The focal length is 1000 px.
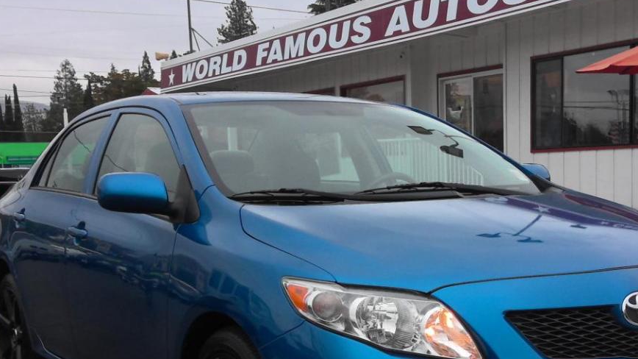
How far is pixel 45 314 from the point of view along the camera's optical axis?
5.01m

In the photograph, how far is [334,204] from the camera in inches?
142

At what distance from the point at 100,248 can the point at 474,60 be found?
1141cm

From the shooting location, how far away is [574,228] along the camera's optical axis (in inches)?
134

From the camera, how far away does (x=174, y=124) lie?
4.19 meters

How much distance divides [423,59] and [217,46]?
844 centimetres

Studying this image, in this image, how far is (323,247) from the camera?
312 centimetres

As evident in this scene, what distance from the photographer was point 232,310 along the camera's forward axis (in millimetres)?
3243

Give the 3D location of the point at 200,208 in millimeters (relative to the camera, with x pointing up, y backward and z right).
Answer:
(-109, -3699, -433)

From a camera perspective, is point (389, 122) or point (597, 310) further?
point (389, 122)

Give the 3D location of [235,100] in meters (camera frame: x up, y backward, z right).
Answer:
(0.34, -4.47, -0.36)

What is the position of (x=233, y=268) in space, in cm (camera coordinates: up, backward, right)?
(-30, -331, -28)

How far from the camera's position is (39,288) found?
5.06 meters

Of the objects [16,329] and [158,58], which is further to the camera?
[158,58]

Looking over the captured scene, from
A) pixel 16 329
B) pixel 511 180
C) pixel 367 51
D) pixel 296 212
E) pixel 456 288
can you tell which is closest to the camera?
pixel 456 288

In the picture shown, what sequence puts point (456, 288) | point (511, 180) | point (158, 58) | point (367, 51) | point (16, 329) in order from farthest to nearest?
point (158, 58) > point (367, 51) > point (16, 329) > point (511, 180) > point (456, 288)

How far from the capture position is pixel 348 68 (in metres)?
18.7

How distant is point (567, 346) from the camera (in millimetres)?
2889

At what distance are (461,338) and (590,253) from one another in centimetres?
60

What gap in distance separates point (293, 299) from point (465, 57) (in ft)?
41.5

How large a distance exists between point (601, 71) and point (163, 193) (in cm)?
745

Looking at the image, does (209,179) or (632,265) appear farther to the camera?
(209,179)

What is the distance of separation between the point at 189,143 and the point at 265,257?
975 millimetres
